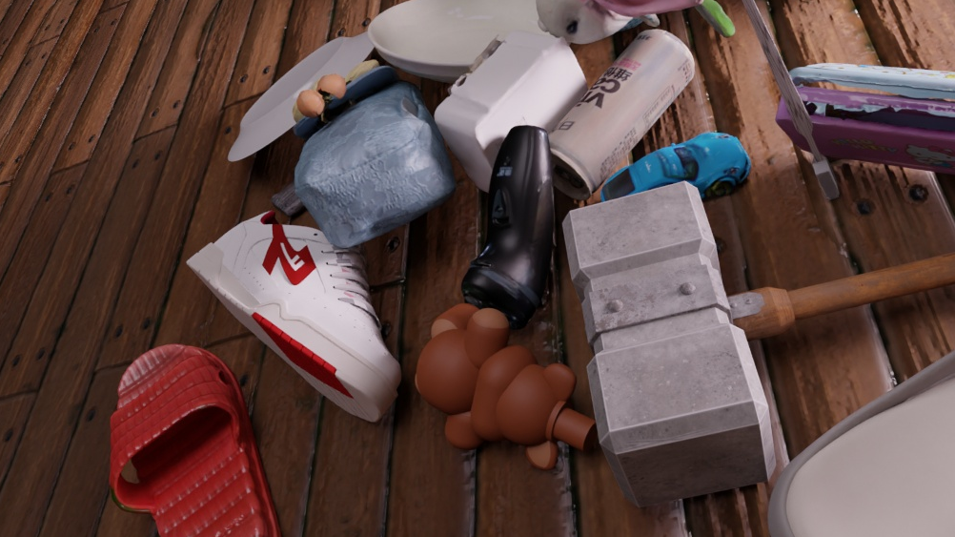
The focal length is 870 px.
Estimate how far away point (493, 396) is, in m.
0.51
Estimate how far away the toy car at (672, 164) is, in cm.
60.8
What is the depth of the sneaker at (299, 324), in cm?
65.3
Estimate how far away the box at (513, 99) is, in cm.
67.1
